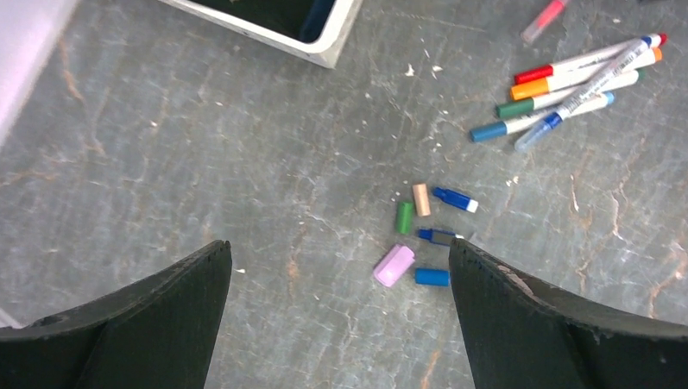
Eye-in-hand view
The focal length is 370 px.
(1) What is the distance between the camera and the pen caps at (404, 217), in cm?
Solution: The depth is 35.8 centimetres.
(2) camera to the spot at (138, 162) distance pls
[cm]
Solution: About 40.9 centimetres.
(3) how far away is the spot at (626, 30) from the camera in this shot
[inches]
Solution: Maybe 12.9 inches.
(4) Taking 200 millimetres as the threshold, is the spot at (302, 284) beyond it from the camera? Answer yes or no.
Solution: Yes
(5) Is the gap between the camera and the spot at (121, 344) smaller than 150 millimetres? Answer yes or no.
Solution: Yes
